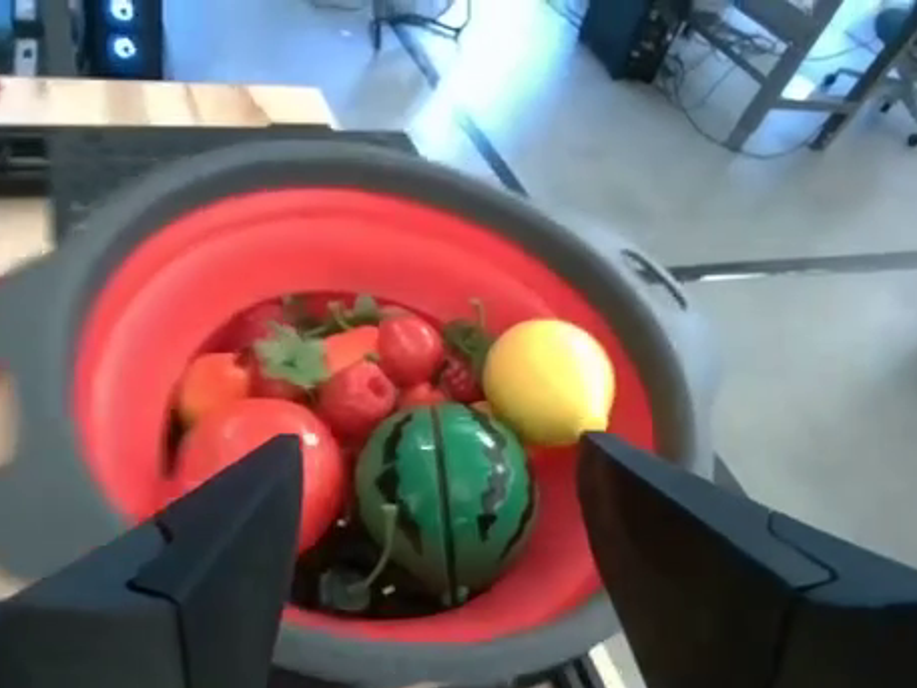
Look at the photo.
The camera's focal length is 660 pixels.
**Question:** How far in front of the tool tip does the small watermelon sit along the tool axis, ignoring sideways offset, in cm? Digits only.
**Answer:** 6.9

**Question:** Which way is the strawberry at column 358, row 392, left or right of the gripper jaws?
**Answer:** left

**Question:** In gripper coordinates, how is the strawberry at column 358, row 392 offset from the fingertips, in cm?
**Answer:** left: 2.1, down: 2.9, forward: 9.8

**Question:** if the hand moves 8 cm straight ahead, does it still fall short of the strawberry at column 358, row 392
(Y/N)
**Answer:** Y

